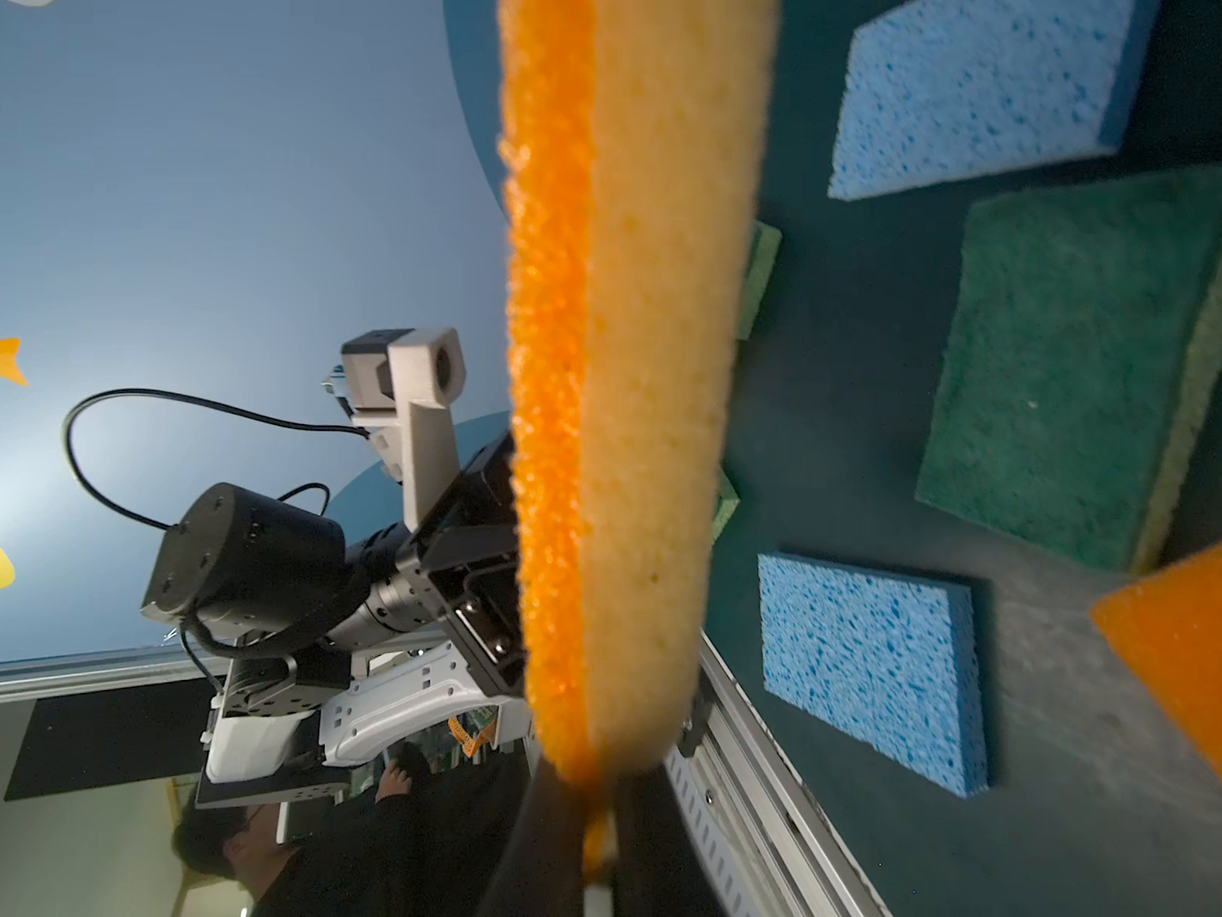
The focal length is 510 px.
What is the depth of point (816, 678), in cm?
27.5
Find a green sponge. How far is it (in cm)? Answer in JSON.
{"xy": [1104, 275], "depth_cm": 16.1}
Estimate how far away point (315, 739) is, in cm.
45.2
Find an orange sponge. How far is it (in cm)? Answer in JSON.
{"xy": [1160, 622], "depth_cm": 14.9}
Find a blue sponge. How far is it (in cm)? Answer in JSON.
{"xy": [865, 638], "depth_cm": 24.7}
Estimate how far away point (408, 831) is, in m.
1.016
